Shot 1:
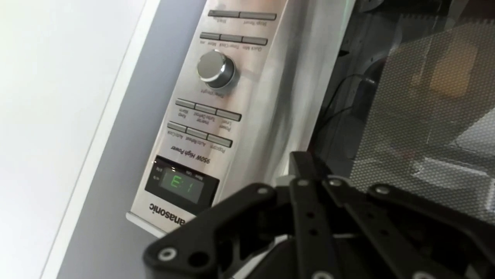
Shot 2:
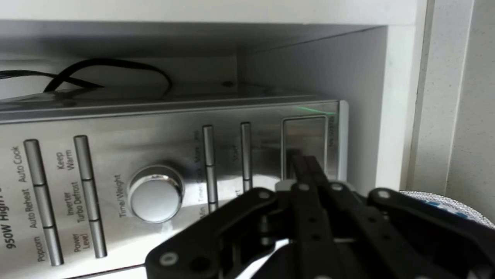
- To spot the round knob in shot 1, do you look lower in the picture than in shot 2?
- No.
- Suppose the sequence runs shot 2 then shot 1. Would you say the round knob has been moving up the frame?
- Yes.
